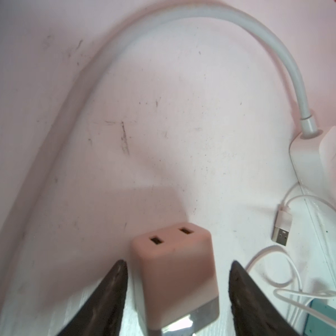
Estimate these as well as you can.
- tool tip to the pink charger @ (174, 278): 0.4 centimeters
